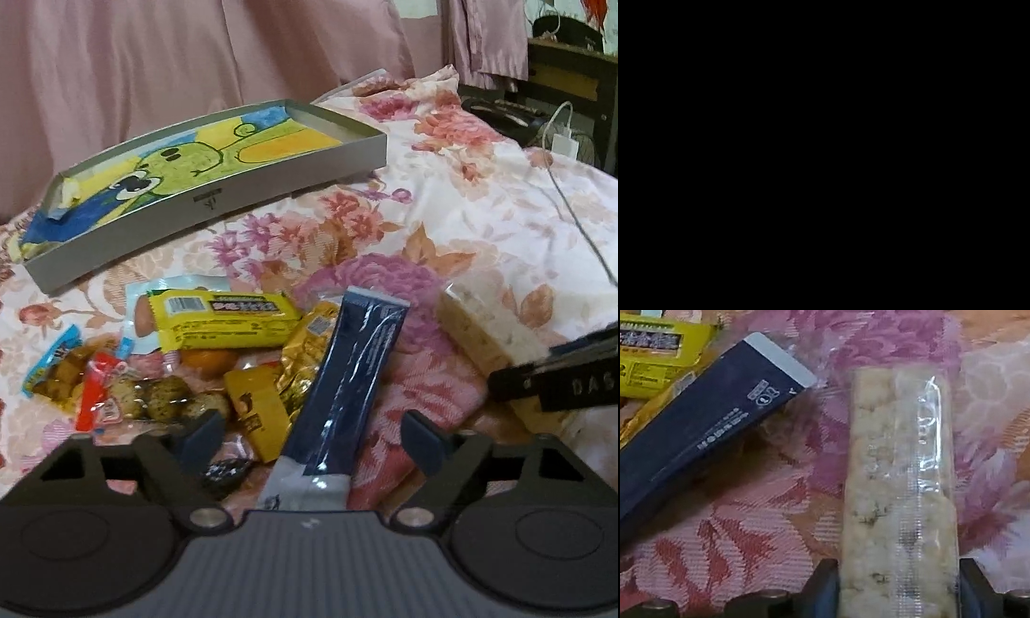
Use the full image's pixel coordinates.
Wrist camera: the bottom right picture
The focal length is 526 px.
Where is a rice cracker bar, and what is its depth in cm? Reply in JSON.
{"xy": [897, 497], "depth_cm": 14.0}
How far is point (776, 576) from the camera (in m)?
0.174
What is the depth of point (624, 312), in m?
0.271
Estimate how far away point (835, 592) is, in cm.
12.0
